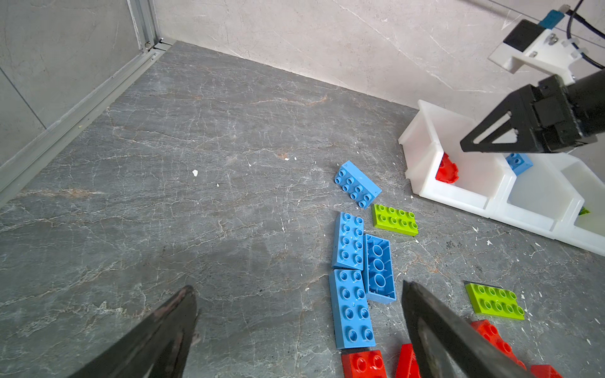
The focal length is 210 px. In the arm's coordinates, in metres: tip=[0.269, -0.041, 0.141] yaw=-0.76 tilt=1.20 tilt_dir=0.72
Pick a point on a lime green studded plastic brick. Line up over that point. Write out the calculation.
Lime green studded plastic brick: pixel (492, 301)
Going straight down, the gripper lands at: (266, 343)
Offset right in the picture ≈ 0.278 m
Offset up in the picture ≈ 0.042 m
Picture right, in the arm's axes = (cos(yaw), sin(yaw)) = (cos(-0.76), sin(-0.76)) = (0.725, -0.689)
Picture up, in the arm's axes = (-sin(yaw), cos(yaw)) = (0.689, 0.725)
Move = offset right × picture right + offset up × picture up = 0.278 × (0.725, -0.689) + 0.042 × (0.689, 0.725) = (0.230, -0.161) m
Target = tip + move = (0.269, -0.041) + (0.230, -0.161) = (0.499, -0.202) m
Length of the move = √(0.230² + (-0.161)²) = 0.281 m
Lined up to begin with (within 0.02 m)? 0.281 ≥ 0.02, so no
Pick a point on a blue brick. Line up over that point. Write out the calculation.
Blue brick: pixel (354, 331)
Going straight down, the gripper lands at: (266, 343)
Offset right in the picture ≈ 0.077 m
Offset up in the picture ≈ 0.007 m
Picture right, in the arm's axes = (cos(yaw), sin(yaw)) = (cos(-0.76), sin(-0.76)) = (0.725, -0.689)
Picture up, in the arm's axes = (-sin(yaw), cos(yaw)) = (0.689, 0.725)
Move = offset right × picture right + offset up × picture up = 0.077 × (0.725, -0.689) + 0.007 × (0.689, 0.725) = (0.061, -0.048) m
Target = tip + move = (0.269, -0.041) + (0.061, -0.048) = (0.330, -0.089) m
Length of the move = √(0.061² + (-0.048)²) = 0.078 m
Lined up to begin with (within 0.02 m)? 0.078 ≥ 0.02, so no
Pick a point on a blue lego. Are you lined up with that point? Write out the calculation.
Blue lego: pixel (354, 181)
Going straight down, the gripper lands at: (266, 343)
Offset right in the picture ≈ 0.105 m
Offset up in the picture ≈ 0.176 m
Picture right, in the arm's axes = (cos(yaw), sin(yaw)) = (cos(-0.76), sin(-0.76)) = (0.725, -0.689)
Picture up, in the arm's axes = (-sin(yaw), cos(yaw)) = (0.689, 0.725)
Move = offset right × picture right + offset up × picture up = 0.105 × (0.725, -0.689) + 0.176 × (0.689, 0.725) = (0.197, 0.055) m
Target = tip + move = (0.269, -0.041) + (0.197, 0.055) = (0.466, 0.014) m
Length of the move = √(0.197² + 0.055²) = 0.205 m
Lined up (within 0.02 m)? 0.205 ≥ 0.02, so no
